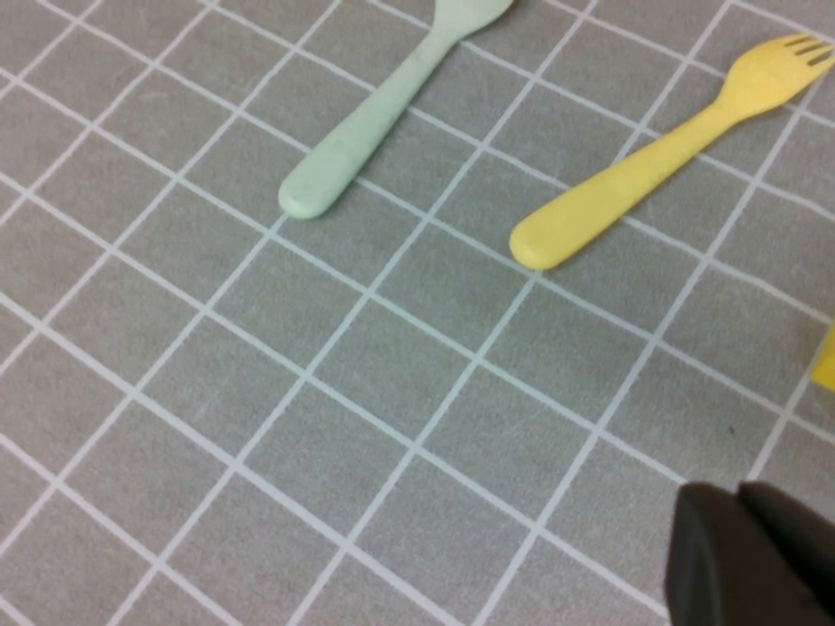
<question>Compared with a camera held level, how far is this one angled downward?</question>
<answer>about 65°</answer>
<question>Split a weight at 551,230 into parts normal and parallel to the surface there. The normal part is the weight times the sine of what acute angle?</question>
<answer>about 88°</answer>
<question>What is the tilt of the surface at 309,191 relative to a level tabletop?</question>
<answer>about 7°</answer>
